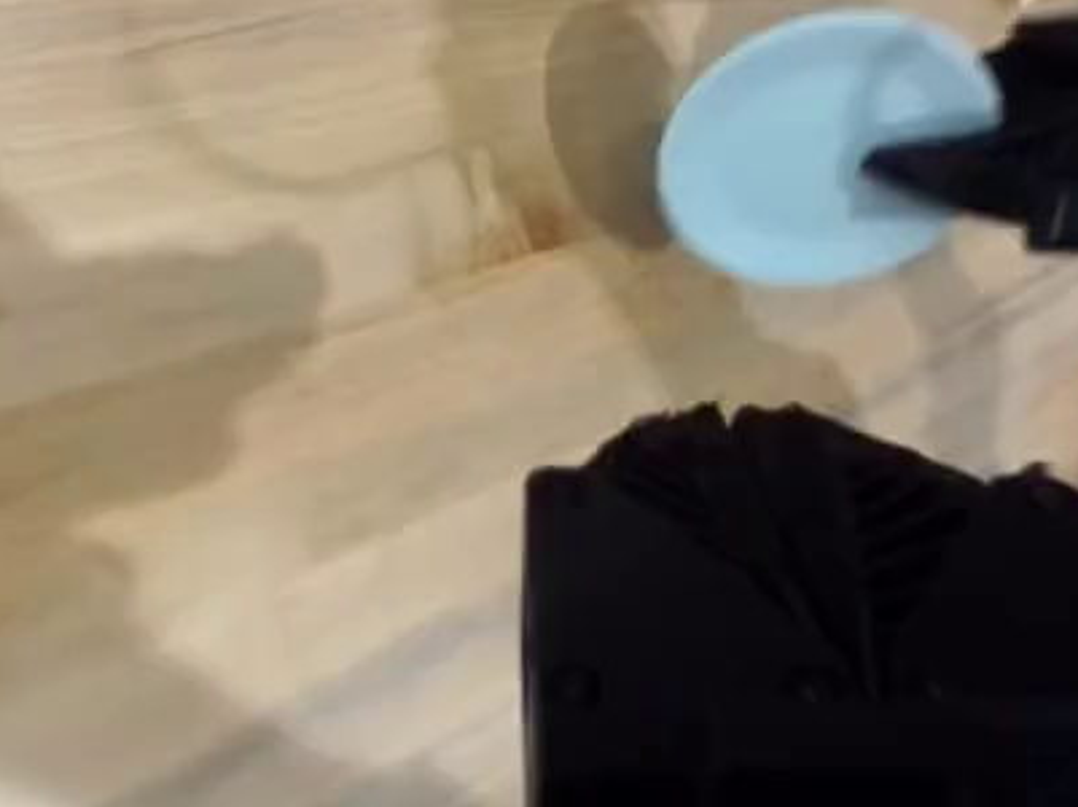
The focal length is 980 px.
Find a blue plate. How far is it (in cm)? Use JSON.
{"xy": [842, 82], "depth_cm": 32.3}
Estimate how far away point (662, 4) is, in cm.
41.7
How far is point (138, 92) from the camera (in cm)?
28.1
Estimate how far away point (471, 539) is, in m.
0.404
